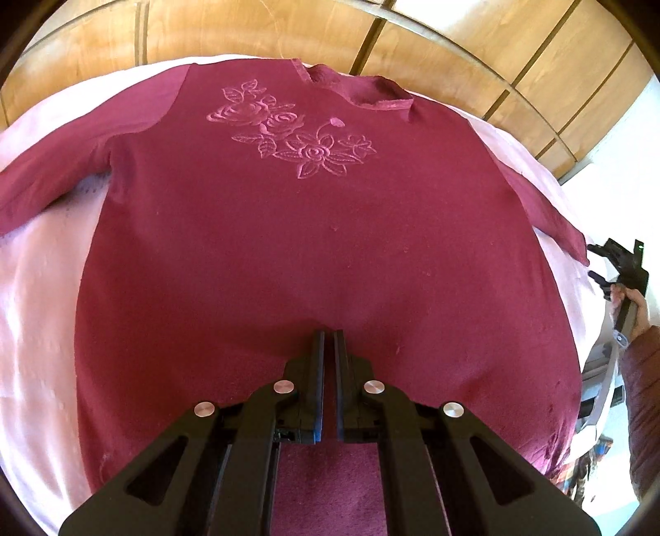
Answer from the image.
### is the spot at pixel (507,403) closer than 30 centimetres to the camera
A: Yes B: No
A

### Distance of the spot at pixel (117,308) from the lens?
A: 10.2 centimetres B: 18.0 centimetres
A

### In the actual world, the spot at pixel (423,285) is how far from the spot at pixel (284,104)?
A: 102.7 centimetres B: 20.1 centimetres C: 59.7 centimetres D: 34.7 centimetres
B

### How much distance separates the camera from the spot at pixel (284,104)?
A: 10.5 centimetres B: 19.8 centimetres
B

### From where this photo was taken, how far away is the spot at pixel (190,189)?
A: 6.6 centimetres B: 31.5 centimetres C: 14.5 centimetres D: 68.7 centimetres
C

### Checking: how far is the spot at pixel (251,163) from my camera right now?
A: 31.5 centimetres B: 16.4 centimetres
B

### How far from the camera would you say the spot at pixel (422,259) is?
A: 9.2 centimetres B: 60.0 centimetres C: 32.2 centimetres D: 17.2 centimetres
D

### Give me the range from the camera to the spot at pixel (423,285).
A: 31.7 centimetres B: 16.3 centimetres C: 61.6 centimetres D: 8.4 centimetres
B

